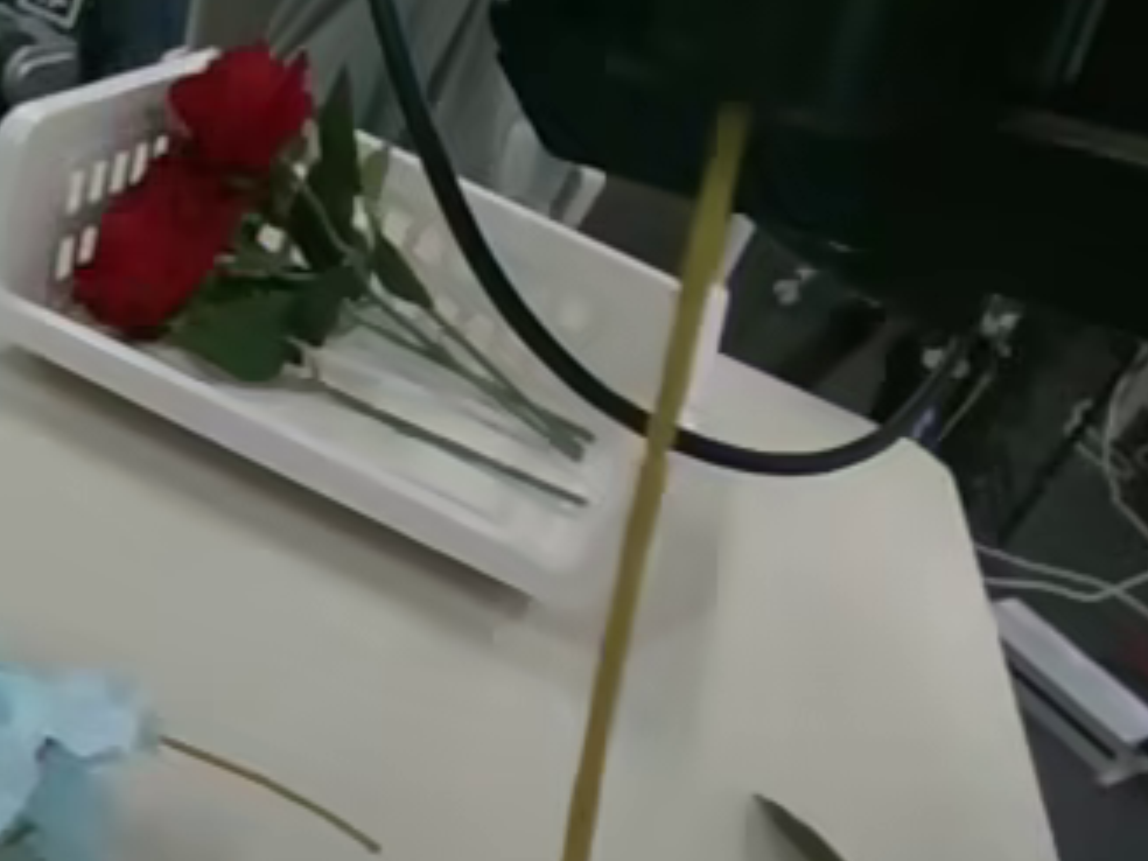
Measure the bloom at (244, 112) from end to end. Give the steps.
Actual size ≈ 7.2 cm
Endpoints: (188, 133), (309, 89)
Size in pixels = √((309 − 188)² + (133 − 89)²) = 129 px
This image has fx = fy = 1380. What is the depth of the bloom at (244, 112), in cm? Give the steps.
Depth = focal length × actual size / size in pixels = 1380 × 7.2 / 129 = 77.0 cm
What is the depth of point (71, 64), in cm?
231.0
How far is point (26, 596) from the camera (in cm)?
56.0
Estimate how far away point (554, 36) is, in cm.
18.6
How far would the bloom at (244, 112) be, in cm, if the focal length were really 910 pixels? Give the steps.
Depth = focal length × actual size / size in pixels = 910 × 7.2 / 129 = 50.8 cm
